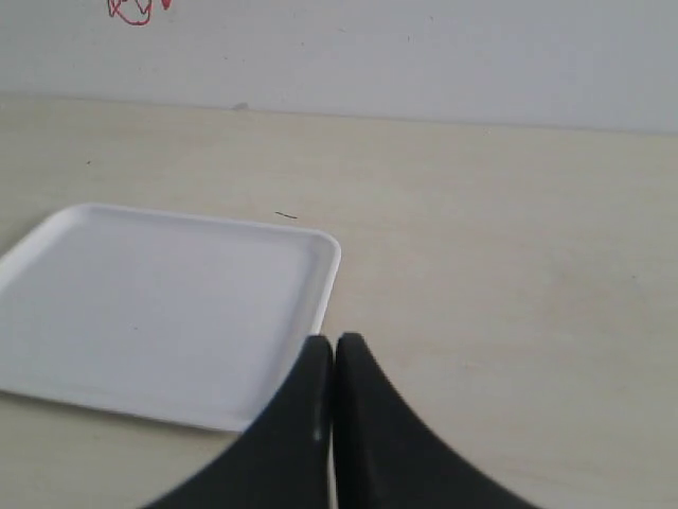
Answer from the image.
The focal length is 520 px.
Find which of the spot at x=530, y=402 and the spot at x=92, y=60 lies farther from the camera. I think the spot at x=92, y=60.
What's the camera's distance to the spot at x=64, y=263, in meters? The camera is 0.42 m from the spot at x=64, y=263.
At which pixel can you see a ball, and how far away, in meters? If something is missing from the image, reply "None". None
